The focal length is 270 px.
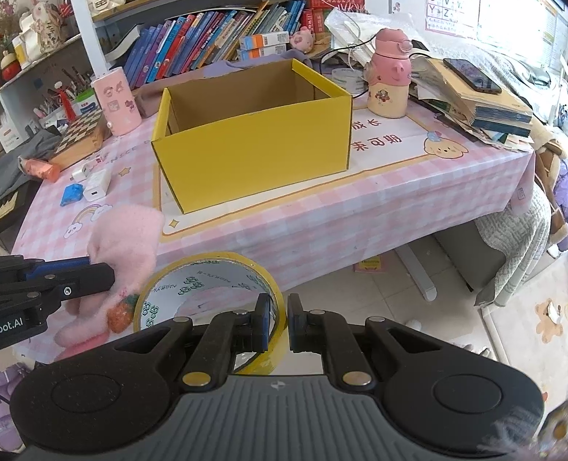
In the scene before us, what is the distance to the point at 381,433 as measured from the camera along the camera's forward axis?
3.8 centimetres

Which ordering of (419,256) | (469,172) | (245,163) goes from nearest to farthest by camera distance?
(245,163) < (469,172) < (419,256)

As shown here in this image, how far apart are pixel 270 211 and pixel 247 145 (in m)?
0.087

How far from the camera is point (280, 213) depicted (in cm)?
33.9

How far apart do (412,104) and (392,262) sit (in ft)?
2.506

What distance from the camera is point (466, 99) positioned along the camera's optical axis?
0.376 meters

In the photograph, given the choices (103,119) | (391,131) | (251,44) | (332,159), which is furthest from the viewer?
(251,44)

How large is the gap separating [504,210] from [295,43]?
790 millimetres

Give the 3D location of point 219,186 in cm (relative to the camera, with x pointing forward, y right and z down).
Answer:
(33.4, -8.1, -5.5)

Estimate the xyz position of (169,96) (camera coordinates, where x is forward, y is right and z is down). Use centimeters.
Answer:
(39.4, -19.1, -22.8)

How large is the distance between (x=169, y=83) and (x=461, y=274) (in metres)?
1.304

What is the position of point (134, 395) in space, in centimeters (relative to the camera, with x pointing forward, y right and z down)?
(4.4, -3.2, 3.5)

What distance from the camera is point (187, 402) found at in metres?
0.046

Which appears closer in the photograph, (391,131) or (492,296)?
(391,131)

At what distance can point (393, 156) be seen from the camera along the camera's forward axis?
1.323 feet

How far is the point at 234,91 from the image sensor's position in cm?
44.0

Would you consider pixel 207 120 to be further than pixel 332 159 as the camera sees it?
Yes

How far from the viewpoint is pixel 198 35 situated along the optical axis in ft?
2.115

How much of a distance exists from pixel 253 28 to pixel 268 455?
0.933m

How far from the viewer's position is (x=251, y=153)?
312 millimetres

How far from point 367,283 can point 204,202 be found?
2.970 ft

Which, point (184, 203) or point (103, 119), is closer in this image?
point (184, 203)

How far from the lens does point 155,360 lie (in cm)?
5.9
